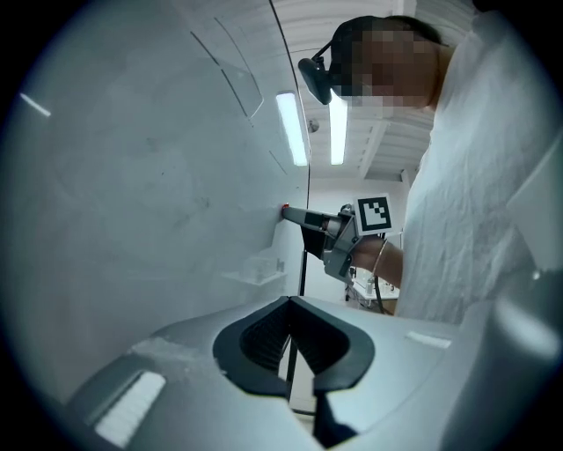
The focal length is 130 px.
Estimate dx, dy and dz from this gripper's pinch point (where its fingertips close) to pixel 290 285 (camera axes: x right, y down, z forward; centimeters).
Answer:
(1.8, 14.4, 31.1)

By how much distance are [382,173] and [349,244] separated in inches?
122.98

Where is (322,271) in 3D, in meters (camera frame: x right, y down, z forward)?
(0.705, 0.805, 2.248)

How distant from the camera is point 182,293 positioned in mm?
94

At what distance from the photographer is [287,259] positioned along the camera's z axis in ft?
1.227

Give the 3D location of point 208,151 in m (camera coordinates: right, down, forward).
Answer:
(-0.076, -0.076, 0.113)

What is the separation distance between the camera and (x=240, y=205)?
0.564 feet

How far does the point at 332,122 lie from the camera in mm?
1169

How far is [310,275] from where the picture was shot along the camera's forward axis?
2.272 metres

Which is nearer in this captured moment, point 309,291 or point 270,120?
point 270,120

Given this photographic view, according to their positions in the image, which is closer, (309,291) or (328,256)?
(328,256)

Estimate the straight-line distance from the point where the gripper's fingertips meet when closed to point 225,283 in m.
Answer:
0.088

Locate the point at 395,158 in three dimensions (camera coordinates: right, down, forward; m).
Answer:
(2.081, -1.254, 1.861)

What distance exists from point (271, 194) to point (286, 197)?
9.6 cm

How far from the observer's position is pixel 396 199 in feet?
7.382

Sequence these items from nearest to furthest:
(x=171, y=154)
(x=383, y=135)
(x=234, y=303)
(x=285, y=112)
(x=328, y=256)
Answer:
(x=171, y=154), (x=234, y=303), (x=328, y=256), (x=285, y=112), (x=383, y=135)

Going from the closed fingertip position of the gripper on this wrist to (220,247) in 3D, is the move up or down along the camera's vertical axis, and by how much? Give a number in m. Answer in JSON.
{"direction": "up", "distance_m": 0.029}

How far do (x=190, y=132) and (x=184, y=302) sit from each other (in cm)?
15.4

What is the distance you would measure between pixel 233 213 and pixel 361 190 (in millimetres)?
3050

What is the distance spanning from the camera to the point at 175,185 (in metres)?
0.088

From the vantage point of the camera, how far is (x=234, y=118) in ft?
0.458

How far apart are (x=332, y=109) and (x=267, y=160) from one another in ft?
4.630

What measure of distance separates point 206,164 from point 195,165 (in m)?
0.012

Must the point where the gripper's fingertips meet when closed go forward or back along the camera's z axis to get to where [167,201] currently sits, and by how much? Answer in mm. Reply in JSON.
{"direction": "back", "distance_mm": 26}

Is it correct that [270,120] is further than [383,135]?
No

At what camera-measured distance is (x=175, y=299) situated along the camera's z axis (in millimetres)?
86

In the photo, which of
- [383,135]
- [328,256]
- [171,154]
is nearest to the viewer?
[171,154]
